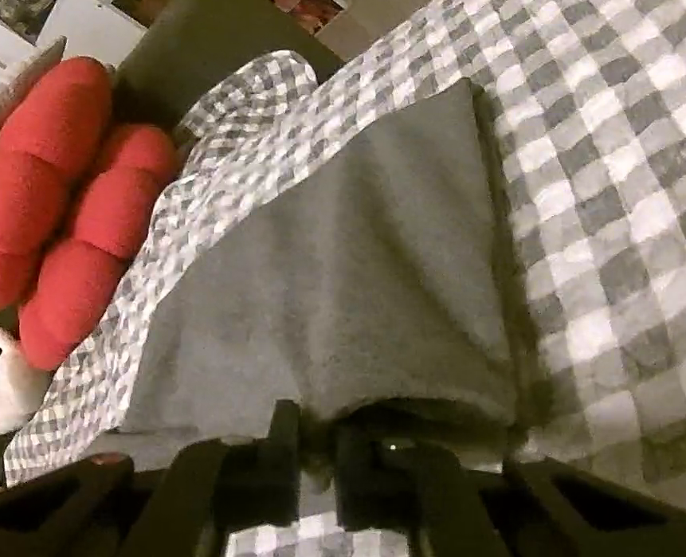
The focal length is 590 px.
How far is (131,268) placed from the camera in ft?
2.129

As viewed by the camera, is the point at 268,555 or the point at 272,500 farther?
the point at 268,555

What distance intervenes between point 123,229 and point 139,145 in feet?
0.404

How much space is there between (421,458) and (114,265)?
631mm

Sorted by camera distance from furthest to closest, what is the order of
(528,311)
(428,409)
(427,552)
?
(528,311), (428,409), (427,552)

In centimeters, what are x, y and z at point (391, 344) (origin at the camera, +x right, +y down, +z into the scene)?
(1.4, 1.9, 16.8)

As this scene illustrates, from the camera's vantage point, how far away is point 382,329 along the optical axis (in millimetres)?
173

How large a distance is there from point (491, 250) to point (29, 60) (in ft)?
2.555

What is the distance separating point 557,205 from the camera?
217 millimetres

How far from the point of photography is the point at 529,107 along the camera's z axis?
0.256 meters

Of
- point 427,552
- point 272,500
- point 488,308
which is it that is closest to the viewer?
point 427,552

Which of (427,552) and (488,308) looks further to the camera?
(488,308)

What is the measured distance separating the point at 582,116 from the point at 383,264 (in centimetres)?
11.2

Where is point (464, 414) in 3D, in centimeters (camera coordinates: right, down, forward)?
(3.3, 3.7, 15.5)

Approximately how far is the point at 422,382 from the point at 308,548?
0.114 m

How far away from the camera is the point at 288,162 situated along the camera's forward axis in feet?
1.461

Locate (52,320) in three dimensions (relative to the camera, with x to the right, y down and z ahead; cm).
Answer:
(-35.2, 5.2, 66.0)

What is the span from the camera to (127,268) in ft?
2.202

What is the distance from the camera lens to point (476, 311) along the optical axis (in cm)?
17.9

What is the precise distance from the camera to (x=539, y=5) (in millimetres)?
286

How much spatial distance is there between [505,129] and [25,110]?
605 mm

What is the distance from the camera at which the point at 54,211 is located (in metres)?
0.646

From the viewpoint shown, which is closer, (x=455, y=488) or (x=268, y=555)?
(x=455, y=488)
